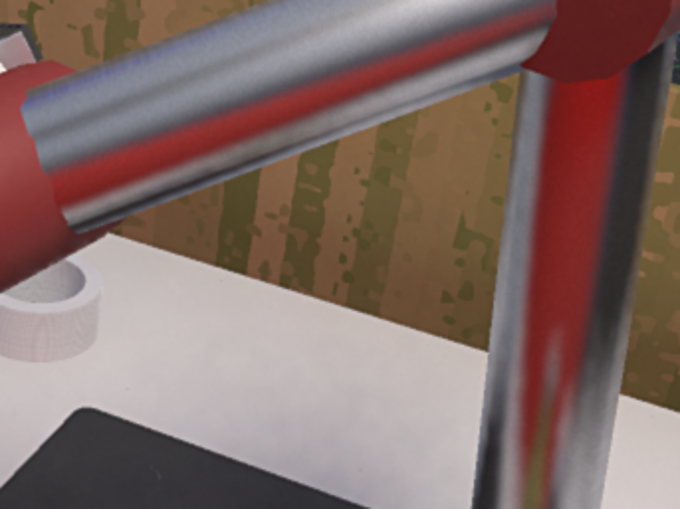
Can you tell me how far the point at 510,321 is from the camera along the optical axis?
2.347ft

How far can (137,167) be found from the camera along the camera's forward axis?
61.8 cm

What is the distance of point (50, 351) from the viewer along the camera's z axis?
111.5 centimetres

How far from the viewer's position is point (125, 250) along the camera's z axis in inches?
50.78

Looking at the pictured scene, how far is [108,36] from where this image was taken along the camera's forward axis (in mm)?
1330

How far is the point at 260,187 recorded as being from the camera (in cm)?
134.7

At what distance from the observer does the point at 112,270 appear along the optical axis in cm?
125.6

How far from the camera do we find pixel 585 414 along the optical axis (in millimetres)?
724

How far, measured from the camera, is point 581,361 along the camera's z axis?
0.707 metres
